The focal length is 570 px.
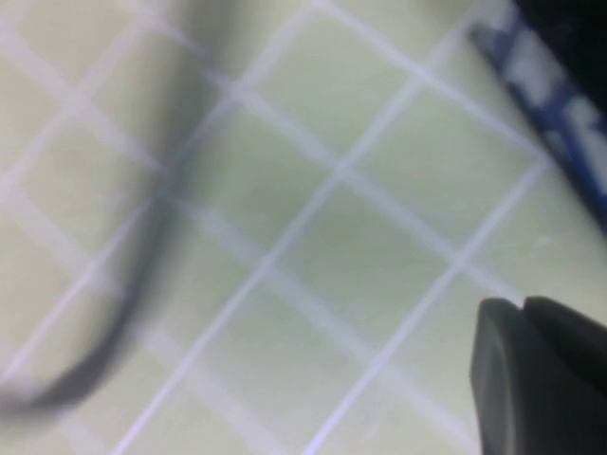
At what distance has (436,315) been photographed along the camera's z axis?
18.0 centimetres

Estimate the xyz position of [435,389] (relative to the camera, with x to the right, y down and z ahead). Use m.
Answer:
(0.041, 0.046, 0.176)

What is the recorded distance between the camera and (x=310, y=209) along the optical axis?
0.194m

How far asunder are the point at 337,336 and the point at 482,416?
0.077 meters

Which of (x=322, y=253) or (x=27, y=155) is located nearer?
(x=322, y=253)

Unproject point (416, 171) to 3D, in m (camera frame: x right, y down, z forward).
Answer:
(0.038, -0.023, 0.189)

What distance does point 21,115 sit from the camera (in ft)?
0.742

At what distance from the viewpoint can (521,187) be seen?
18.1 cm

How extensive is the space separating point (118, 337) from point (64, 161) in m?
0.071

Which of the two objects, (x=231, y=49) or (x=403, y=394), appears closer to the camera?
(x=403, y=394)

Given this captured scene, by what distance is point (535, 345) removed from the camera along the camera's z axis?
0.309ft

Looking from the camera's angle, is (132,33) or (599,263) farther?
(132,33)

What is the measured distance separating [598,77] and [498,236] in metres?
0.054

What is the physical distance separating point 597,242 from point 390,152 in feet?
0.225

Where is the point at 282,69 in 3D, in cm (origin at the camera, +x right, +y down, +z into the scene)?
(-0.7, -6.1, 20.5)

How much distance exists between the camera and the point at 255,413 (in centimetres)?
18.7

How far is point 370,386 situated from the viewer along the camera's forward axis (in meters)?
0.181

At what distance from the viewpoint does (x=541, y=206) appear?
179 mm

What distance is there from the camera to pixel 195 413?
0.191m

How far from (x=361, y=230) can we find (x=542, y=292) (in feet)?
0.190

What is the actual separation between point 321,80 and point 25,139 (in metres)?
0.117
